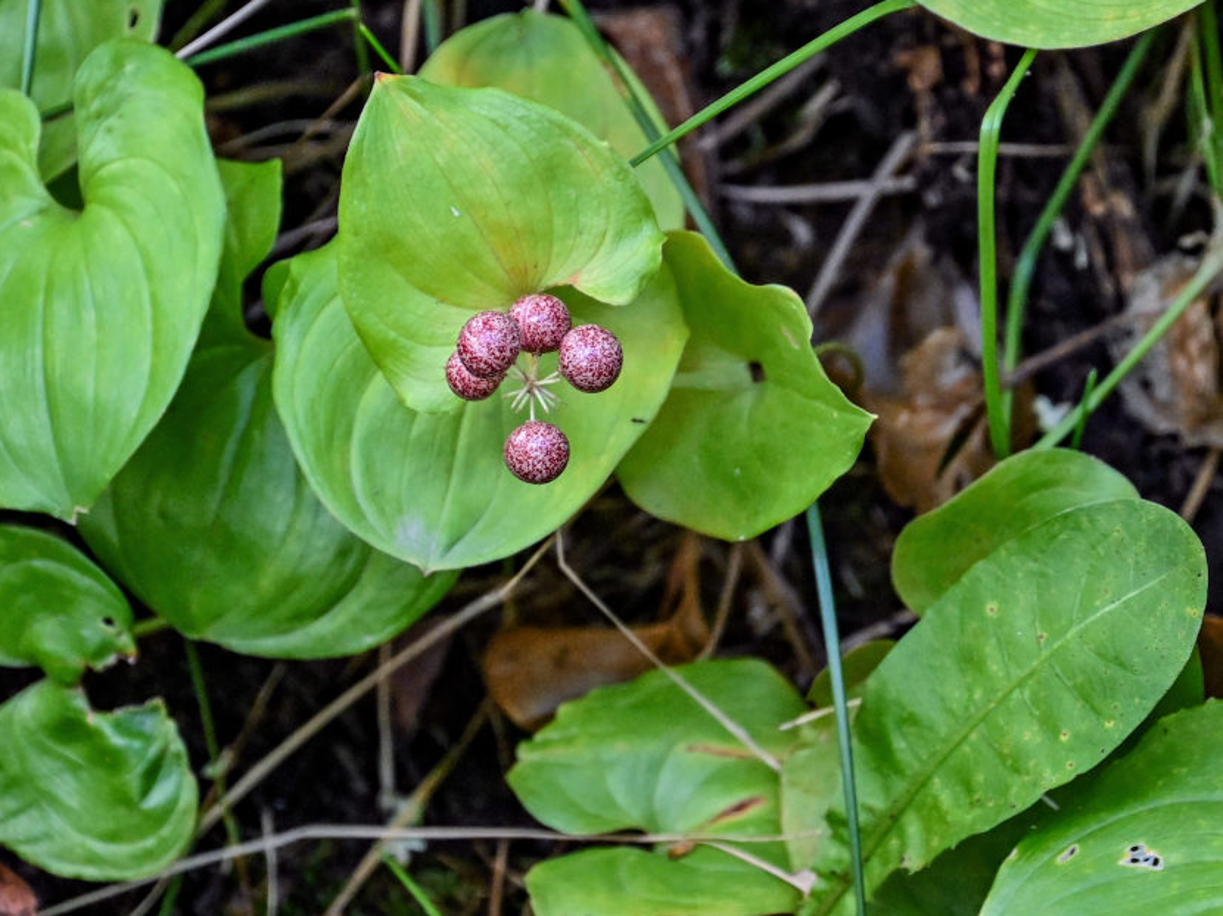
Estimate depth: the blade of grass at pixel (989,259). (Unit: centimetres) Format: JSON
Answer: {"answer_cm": 18.2}
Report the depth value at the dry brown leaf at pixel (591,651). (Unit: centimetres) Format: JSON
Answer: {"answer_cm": 21.2}
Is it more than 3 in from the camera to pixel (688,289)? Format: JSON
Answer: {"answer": true}
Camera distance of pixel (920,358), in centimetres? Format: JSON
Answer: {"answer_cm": 22.2}
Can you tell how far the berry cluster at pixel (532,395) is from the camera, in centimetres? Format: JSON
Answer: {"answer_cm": 17.5}
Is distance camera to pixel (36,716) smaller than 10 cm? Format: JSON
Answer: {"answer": false}
